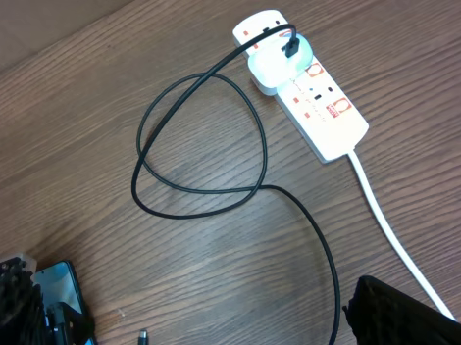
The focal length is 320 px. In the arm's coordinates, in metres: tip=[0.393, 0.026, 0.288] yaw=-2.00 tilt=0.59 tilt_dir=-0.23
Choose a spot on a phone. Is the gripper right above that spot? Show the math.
Phone: at (56, 278)
Going straight down, the gripper lands at: (234, 240)
Gap right in the image ≈ -0.226 m
Gap up in the image ≈ -0.051 m
Image right, in the arm's axes = (cos(yaw), sin(yaw)) = (cos(-2.00), sin(-2.00)) = (-0.416, -0.909)
Image up, in the arm's axes = (-sin(yaw), cos(yaw)) = (0.909, -0.416)
Move = gap right · image right + gap up · image up = -0.226 · (-0.416, -0.909) + (-0.051) · (0.909, -0.416) = (0.048, 0.227) m
Goal = tip + move = (0.393, 0.026) + (0.048, 0.227) = (0.441, 0.253) m
Distance to move = √(0.048² + 0.227²) = 0.232 m
Lined up (within 0.02 m)? 0.232 ≥ 0.02, so no
